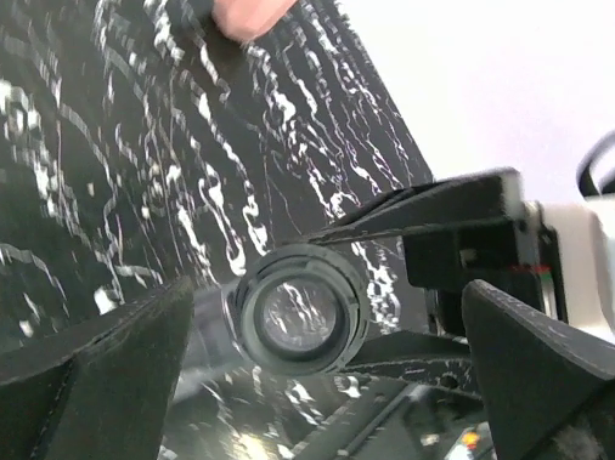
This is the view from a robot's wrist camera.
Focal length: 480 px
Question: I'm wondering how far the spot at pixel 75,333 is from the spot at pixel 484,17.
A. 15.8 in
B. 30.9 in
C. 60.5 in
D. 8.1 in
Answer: B

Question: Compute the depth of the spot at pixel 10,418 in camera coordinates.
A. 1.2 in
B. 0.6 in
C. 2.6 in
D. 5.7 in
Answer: C

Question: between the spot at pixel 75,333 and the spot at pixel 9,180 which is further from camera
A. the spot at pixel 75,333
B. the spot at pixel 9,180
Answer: B

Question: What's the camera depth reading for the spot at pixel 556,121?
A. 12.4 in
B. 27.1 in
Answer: B

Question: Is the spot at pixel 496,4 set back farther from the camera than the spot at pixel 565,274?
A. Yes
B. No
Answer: A

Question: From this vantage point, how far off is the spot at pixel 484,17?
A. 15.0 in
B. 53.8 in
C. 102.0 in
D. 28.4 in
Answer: D

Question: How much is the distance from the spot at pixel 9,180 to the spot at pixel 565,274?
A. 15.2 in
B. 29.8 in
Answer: A

